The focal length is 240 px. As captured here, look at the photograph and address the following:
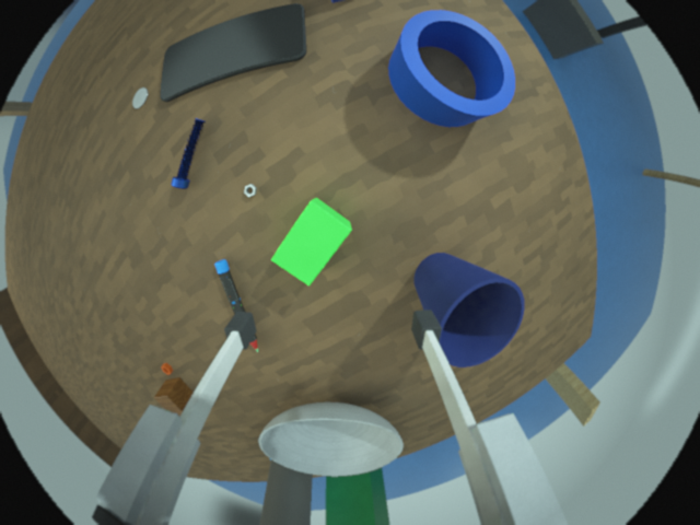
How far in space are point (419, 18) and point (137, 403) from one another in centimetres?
74.2

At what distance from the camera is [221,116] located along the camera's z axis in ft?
0.540

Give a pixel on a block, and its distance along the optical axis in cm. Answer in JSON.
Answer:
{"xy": [312, 241], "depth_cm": 16.7}

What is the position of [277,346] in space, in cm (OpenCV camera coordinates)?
(-8.1, 9.3, 24.3)

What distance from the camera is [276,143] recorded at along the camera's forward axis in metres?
0.178

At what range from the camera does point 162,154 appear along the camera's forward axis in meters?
0.169

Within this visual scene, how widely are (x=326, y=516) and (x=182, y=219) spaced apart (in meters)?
1.774

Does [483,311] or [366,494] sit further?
[366,494]

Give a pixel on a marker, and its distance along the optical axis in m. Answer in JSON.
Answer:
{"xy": [232, 292], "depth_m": 0.208}

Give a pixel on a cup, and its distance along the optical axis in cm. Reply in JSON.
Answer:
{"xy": [476, 314], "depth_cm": 18.4}

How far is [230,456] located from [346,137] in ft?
2.032

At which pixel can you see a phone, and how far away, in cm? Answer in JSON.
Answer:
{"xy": [234, 49], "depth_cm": 13.5}

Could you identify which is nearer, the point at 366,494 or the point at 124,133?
the point at 124,133

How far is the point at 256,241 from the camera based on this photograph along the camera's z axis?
0.671 feet

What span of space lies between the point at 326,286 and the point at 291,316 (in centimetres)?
5.1

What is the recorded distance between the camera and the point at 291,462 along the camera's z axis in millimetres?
266

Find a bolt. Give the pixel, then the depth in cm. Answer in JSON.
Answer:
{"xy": [187, 156], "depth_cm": 16.3}

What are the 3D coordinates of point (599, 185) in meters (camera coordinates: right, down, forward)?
(1.994, -0.615, 1.048)

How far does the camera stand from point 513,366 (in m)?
0.281

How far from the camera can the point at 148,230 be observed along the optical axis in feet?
0.634

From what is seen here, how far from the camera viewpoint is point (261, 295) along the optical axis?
22.2 centimetres

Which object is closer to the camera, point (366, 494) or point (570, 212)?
point (570, 212)

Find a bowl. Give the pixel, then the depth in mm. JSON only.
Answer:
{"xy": [330, 440], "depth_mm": 304}
